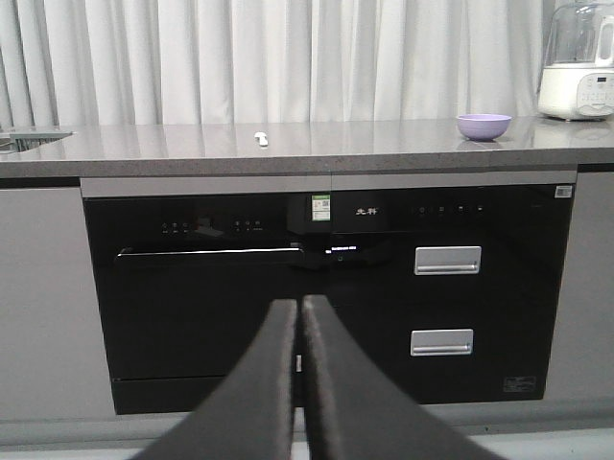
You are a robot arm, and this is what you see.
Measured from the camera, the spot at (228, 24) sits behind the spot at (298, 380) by 1.5 m.
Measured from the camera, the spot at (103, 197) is 1.1 m away.
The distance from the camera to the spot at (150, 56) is 1.7 m.
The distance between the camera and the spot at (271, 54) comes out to 1.6 m.
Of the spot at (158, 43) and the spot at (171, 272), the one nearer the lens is the spot at (171, 272).
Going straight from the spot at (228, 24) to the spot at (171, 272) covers 0.9 m.
